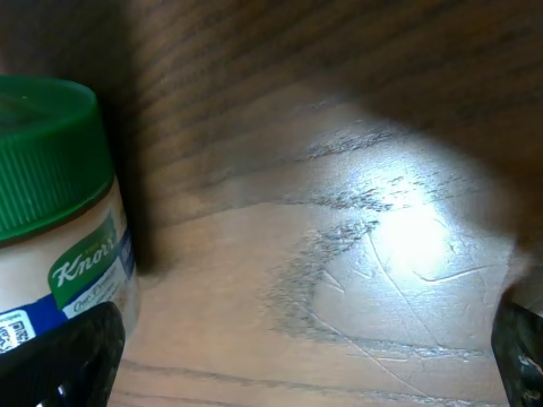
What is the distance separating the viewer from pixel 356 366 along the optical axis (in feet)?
0.410

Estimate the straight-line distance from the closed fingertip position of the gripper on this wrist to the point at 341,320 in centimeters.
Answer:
2.8

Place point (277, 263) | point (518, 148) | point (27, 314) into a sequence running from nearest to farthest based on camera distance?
1. point (518, 148)
2. point (27, 314)
3. point (277, 263)

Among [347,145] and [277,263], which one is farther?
[277,263]

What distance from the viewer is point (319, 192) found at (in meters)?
0.099

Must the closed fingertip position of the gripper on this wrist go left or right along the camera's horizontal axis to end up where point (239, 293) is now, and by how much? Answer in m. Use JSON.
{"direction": "left", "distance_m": 0.019}

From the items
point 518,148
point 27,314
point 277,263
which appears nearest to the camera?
point 518,148

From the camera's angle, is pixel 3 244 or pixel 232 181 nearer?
pixel 3 244

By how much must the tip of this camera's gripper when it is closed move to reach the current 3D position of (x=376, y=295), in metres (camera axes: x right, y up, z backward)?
(0.023, 0.007, -0.012)

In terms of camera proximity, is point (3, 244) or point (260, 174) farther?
point (260, 174)

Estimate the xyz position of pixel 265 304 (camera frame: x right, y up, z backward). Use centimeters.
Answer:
(-0.2, -3.6, -13.1)

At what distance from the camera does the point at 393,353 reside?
0.114 metres

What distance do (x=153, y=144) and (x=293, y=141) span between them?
49mm

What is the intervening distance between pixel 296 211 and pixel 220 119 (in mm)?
34

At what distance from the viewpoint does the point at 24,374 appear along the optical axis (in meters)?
0.068

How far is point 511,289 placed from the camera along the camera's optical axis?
0.285 feet

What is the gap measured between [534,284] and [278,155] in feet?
0.236

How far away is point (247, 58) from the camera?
3.60 inches

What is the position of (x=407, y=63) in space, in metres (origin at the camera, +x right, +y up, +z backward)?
(0.029, 0.030, -0.075)

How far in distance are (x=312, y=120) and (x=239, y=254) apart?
0.055m

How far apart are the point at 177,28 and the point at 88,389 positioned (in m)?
0.090

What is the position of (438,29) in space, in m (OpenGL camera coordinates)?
(0.033, 0.035, -0.070)

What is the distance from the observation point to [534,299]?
0.085m

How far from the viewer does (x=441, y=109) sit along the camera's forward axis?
7.6cm

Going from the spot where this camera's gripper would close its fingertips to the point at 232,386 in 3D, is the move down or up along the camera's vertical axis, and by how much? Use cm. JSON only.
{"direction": "down", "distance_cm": 4.8}

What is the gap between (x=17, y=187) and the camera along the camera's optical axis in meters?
0.083
